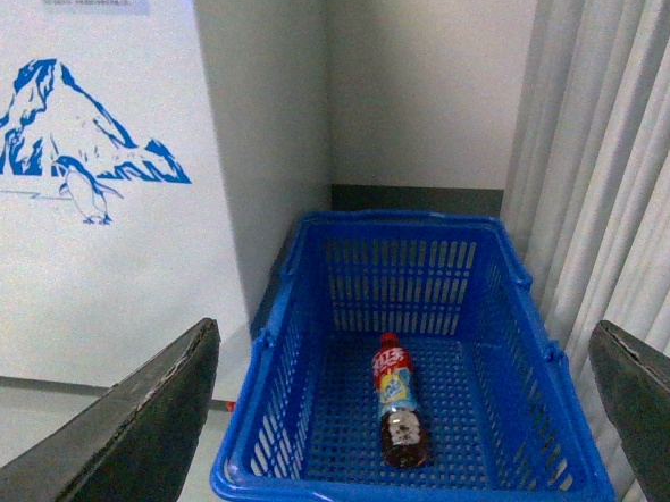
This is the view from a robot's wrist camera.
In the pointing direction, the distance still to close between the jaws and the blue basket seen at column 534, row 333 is 29.1 cm.
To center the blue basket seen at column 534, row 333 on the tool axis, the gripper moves 17.4 cm to the right and 26.4 cm down.
